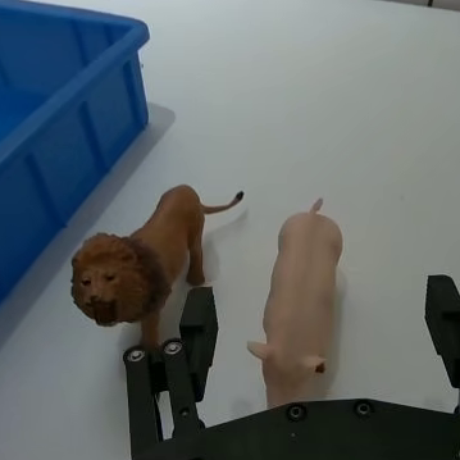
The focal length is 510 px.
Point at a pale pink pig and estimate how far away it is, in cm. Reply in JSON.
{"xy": [303, 287], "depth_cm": 20.9}
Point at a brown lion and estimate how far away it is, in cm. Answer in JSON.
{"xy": [150, 256], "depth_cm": 19.6}
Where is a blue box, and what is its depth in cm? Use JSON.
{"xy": [26, 18], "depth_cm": 32.6}
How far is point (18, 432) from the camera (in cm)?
20.0
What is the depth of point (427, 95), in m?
0.40
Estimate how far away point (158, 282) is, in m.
0.20
